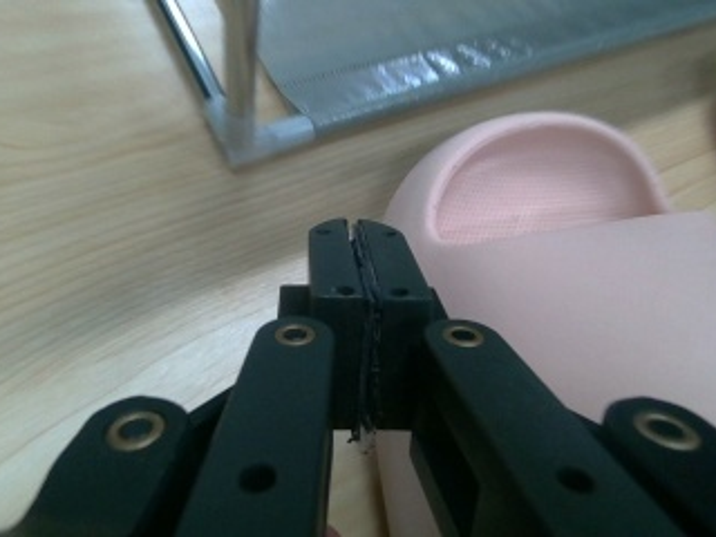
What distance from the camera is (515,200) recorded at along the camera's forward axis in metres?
0.179

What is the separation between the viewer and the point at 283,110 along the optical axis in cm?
19.5

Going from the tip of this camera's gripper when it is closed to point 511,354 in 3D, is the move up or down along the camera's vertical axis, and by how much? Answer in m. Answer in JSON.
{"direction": "down", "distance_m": 0.017}

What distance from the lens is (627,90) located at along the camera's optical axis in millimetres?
250

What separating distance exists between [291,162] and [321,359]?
130mm

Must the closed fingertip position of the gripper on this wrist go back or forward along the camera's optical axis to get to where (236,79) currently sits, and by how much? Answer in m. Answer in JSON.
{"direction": "forward", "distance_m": 0.039}

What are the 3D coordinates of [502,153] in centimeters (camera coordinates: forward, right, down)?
(16.8, 4.8, -3.9)

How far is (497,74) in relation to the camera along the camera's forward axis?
0.228 metres

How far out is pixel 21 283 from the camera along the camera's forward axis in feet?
0.473

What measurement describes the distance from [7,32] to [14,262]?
0.104m

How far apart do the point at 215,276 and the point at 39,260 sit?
56 millimetres

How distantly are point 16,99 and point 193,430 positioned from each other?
174mm

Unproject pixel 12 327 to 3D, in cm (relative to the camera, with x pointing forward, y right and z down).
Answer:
(13.8, -10.5, 1.8)

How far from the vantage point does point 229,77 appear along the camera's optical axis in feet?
0.480

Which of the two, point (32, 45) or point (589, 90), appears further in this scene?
point (589, 90)

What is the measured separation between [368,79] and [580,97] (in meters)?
0.106

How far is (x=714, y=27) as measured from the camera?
0.954ft

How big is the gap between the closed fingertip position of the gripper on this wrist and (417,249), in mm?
36

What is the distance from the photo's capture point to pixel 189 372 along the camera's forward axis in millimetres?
146

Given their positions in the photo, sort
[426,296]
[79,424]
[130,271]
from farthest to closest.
[130,271]
[79,424]
[426,296]

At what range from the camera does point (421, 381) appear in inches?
3.15

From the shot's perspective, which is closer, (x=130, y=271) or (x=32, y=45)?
(x=130, y=271)

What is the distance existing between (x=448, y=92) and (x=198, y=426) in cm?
19.3

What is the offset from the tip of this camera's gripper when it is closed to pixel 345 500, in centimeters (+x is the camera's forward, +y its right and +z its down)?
(3.2, 0.0, 7.2)

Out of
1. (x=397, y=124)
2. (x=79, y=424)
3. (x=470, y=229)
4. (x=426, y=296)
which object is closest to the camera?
(x=426, y=296)

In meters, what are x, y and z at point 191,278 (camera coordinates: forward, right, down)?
(0.158, -0.056, 0.003)
